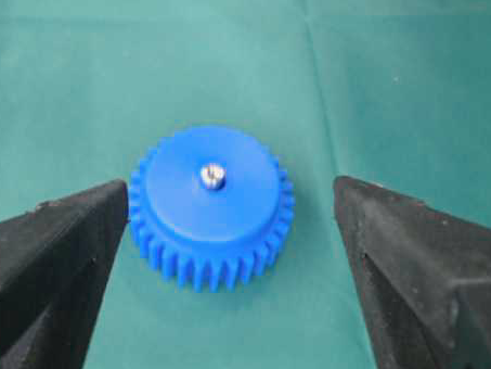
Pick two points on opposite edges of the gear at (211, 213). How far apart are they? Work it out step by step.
Physical size ≈ 9.2 cm
Opposite edges: (211, 126), (211, 290)
Apparent size = 290 − 126 = 164 px
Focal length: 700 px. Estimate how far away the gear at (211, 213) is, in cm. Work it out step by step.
Depth = focal length × physical size ÷ apparent size = 700 × 9.2 ÷ 164 = 39.3 cm
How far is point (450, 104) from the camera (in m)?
0.474
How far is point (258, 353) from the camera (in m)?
0.370
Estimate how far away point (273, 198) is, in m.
0.381
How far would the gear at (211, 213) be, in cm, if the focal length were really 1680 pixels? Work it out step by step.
Depth = focal length × physical size ÷ apparent size = 1680 × 9.2 ÷ 164 = 94.2 cm
